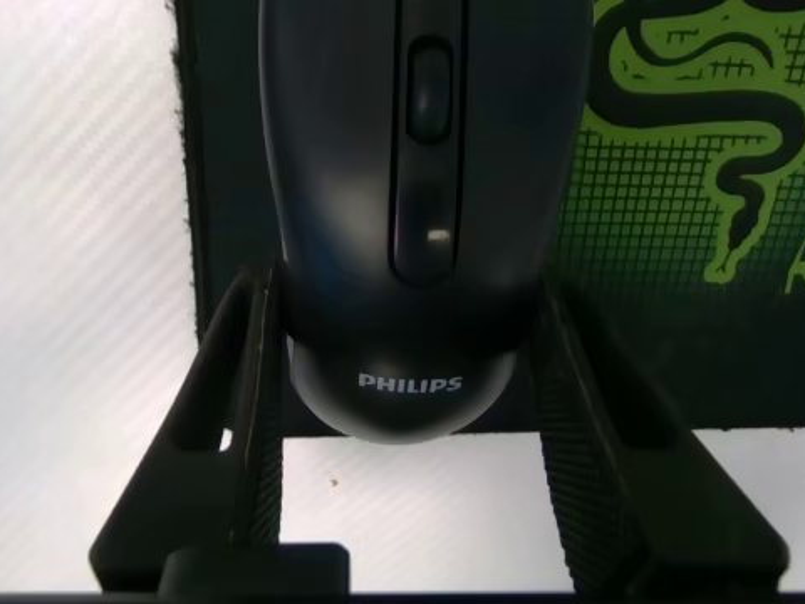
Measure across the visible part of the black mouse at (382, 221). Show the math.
Physical span ≈ 5.1 cm
Opposite edges: (279, 221), (554, 221)
Span in the image = 554 - 279 = 275 px
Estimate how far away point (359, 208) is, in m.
0.093
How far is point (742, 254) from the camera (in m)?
0.166
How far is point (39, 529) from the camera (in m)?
0.185
